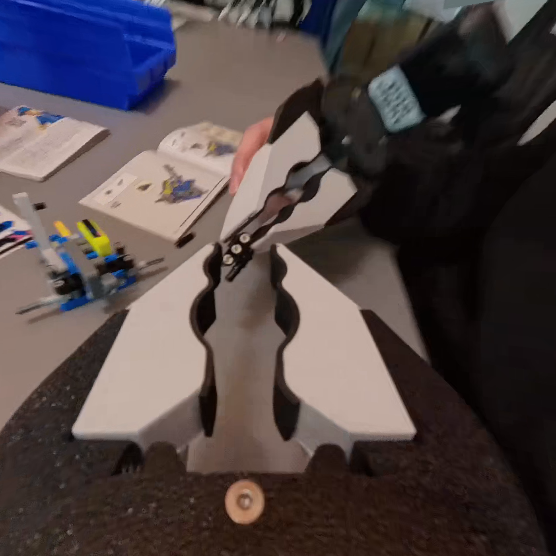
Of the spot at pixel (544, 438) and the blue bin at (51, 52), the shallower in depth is the spot at pixel (544, 438).
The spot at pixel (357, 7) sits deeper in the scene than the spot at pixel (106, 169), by 2.239 m.
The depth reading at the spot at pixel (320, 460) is 0.059 m.
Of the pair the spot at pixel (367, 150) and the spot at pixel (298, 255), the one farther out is the spot at pixel (298, 255).
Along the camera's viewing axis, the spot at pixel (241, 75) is 0.707 m out.
